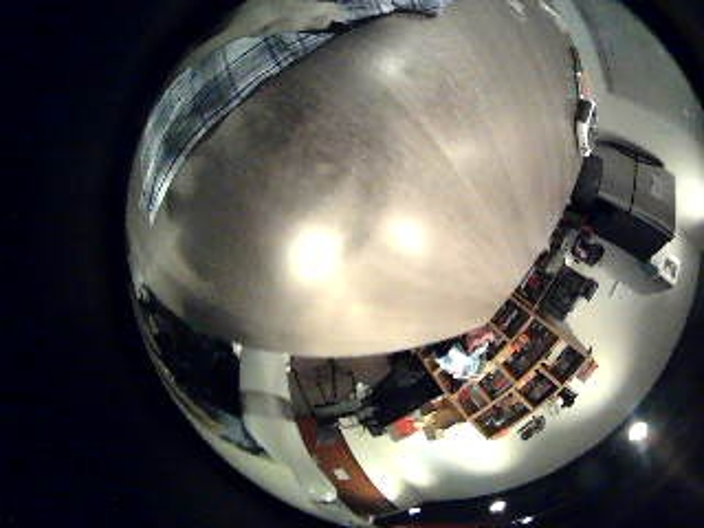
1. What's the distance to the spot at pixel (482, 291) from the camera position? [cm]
34.4 centimeters
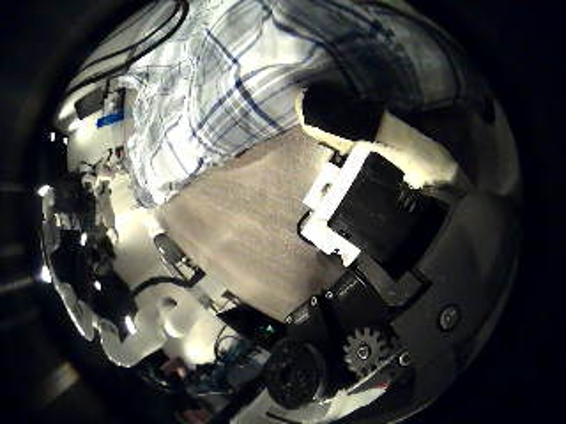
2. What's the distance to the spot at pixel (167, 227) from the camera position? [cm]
37.4 centimeters
